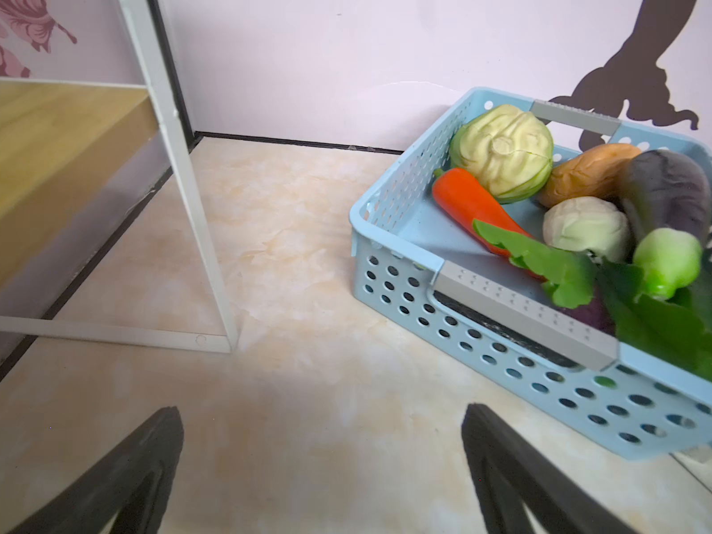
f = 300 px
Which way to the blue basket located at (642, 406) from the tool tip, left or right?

right

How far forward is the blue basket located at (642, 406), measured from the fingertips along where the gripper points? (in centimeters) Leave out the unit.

3.6

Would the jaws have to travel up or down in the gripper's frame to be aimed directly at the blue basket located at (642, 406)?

down

